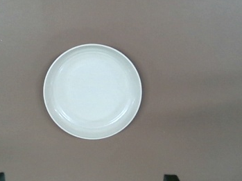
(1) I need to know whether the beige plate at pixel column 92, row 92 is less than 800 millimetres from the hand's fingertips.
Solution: Yes.
